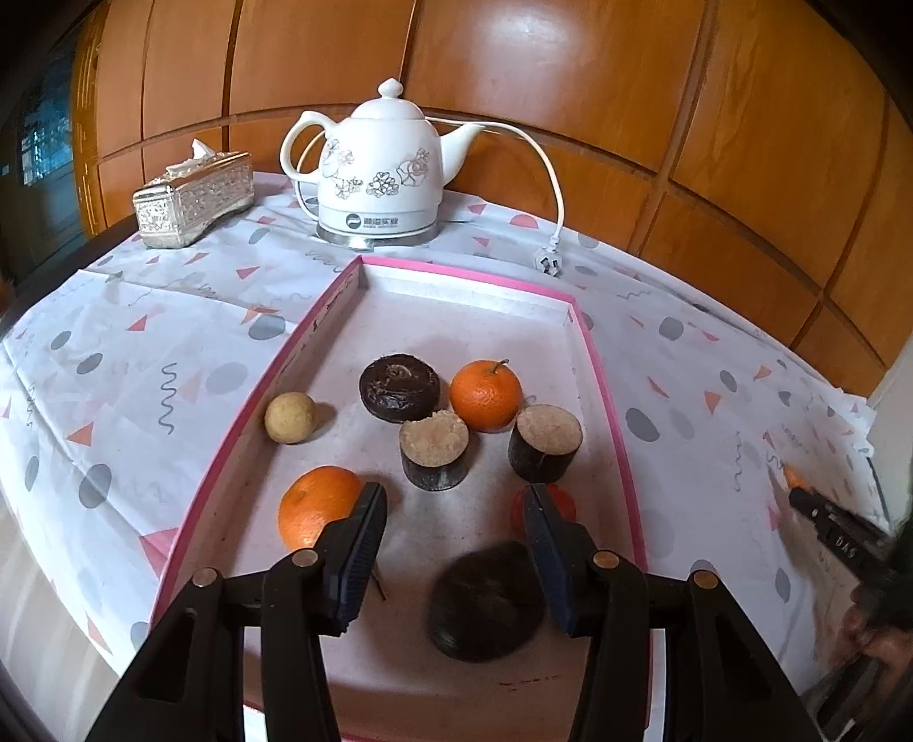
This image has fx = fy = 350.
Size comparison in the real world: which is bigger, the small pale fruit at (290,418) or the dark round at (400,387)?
The dark round.
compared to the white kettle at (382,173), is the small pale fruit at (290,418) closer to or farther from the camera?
Closer.
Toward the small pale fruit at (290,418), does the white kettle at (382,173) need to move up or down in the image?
Down.
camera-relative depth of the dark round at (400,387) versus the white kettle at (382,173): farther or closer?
Closer.
